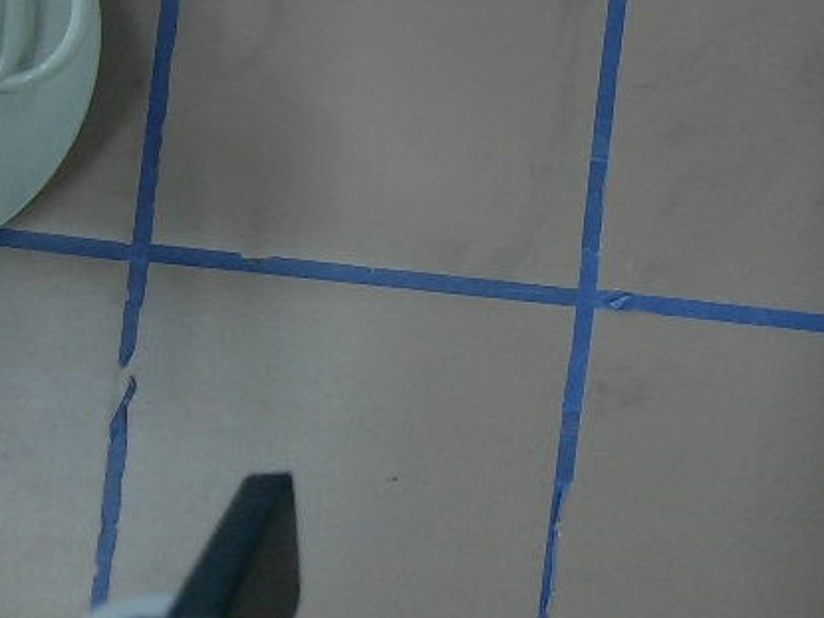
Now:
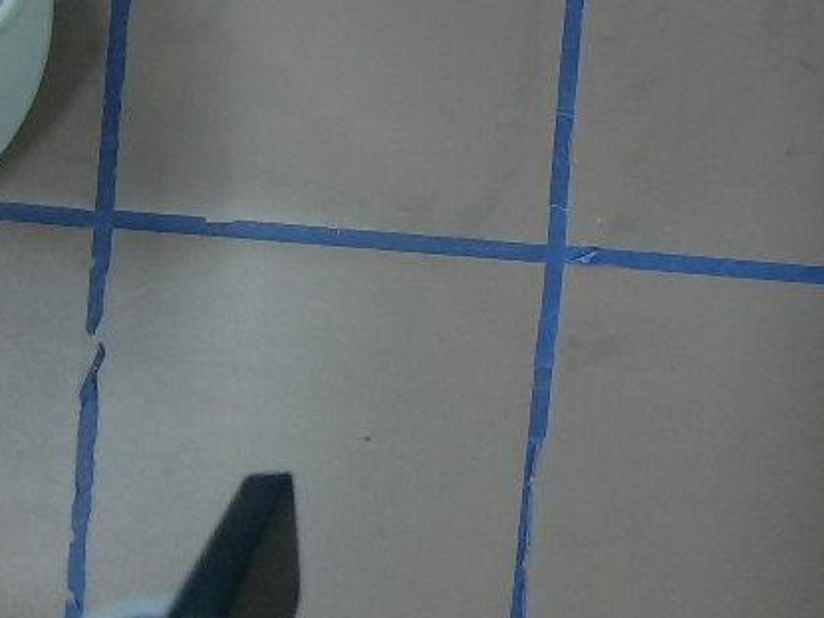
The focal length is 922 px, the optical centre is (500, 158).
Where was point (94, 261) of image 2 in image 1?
[129, 294]
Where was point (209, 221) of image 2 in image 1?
[244, 257]
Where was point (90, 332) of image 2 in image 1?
[122, 365]
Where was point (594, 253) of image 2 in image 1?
[625, 298]
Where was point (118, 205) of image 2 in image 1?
[155, 239]
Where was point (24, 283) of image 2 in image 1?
[59, 314]
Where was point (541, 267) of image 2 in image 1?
[571, 311]
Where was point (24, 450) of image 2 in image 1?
[52, 481]
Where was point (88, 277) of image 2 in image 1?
[122, 310]
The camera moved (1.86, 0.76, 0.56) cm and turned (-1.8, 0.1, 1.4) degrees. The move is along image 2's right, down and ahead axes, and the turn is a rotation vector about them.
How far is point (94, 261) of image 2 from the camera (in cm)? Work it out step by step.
In image 1: (129, 294)
Lens distortion: small
Without the rotation = (129, 294) rotated by (1.8, -0.1, -1.4) degrees = (132, 274)
Shift in x = 132 - 94 = 38 px
Pixels from centre = 132 - 500 = -368 px
Depth = (focal length × move right - pixels from centre × move ahead) / shift = (922 × 1.86 - (-368) × 0.56) / 38 = (1714.92 - (-206.08)) / 38 = 1921 / 38 = 50.6 cm
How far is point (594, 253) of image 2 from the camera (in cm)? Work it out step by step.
In image 1: (625, 298)
Lens distortion: small
Without the rotation = (625, 298) rotated by (1.8, -0.1, -1.4) degrees = (626, 265)
Shift in x = 626 - 594 = 32 px
Pixels from centre = 626 - 500 = 126 px
Depth = (focal length × move right - pixels from centre × move ahead) / shift = (922 × 1.86 - 126 × 0.56) / 32 = (1714.92 - 70.56) / 32 = 1644.36 / 32 = 51.4 cm
